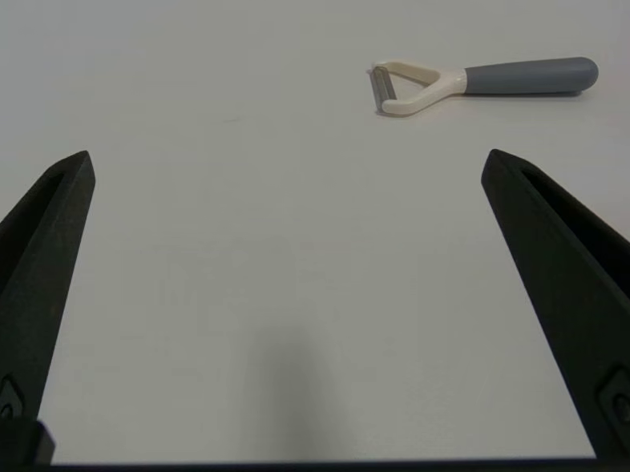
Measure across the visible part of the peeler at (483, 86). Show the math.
Actual size ≈ 14.0 cm
Opposite edges: (374, 89), (592, 84)
Size in pixels = √((592 − 374)² + (89 − 84)²) = 218 px
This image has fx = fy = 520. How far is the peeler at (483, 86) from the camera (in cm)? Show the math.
Distance from the camera = focal length × actual size / size in pixels = 520 × 14.0 / 218 = 33.4 cm
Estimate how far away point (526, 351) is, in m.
0.207
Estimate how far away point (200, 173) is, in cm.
30.4
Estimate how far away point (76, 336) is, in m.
0.223
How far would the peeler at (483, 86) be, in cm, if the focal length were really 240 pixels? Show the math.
Distance from the camera = focal length × actual size / size in pixels = 240 × 14.0 / 218 = 15.4 cm
